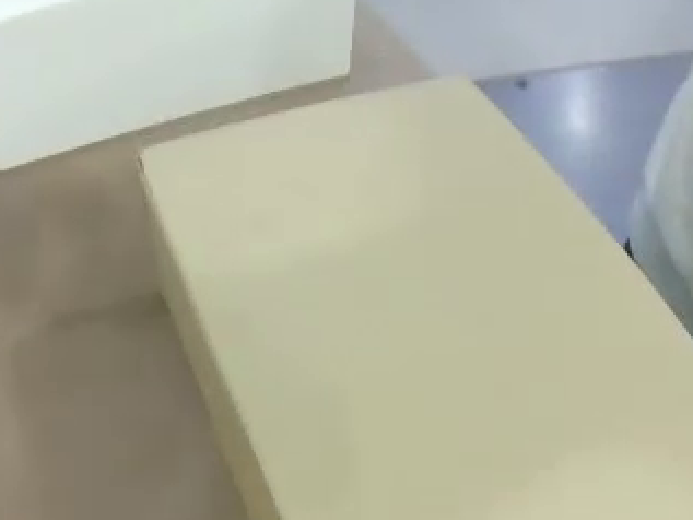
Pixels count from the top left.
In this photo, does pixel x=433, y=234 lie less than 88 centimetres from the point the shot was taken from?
yes
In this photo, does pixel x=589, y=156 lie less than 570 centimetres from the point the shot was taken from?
yes
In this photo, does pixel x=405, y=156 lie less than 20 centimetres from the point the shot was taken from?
no
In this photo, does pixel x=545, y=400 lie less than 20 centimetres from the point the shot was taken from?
no
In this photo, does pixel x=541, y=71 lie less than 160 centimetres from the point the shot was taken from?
no
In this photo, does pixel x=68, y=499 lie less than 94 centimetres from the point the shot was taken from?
yes
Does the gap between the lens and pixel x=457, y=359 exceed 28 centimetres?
yes
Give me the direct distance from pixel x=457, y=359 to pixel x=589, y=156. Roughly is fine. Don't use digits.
two hundred eight centimetres
